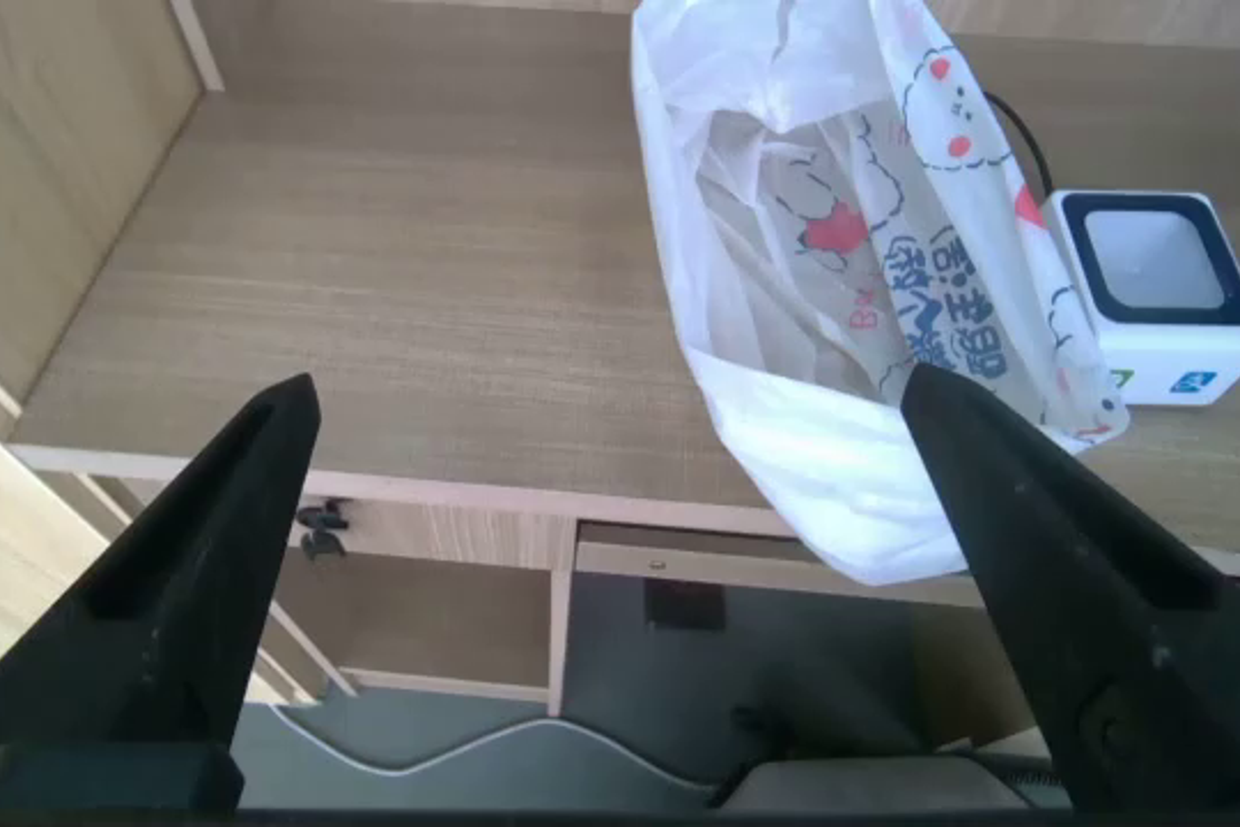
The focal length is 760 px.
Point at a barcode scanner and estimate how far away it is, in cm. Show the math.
Location: (1158, 274)
Endpoints: (1114, 191), (1210, 402)
Apparent size = sqrt((1210 - 1114)^2 + (402 - 191)^2) = 232 px
True size ≈ 12.9 cm
Depth = focal length * true size / apparent size = 760 * 12.9 / 232 = 42.3 cm
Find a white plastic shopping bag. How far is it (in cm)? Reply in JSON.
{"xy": [839, 274], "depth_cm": 47.1}
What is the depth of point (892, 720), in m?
1.00
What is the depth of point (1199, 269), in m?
0.41
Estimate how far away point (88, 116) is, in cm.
45.4
